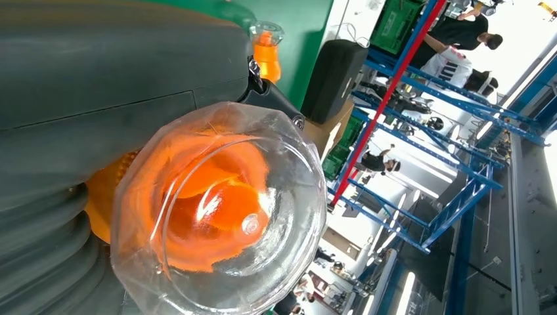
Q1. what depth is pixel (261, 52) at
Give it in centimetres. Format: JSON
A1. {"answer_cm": 47}

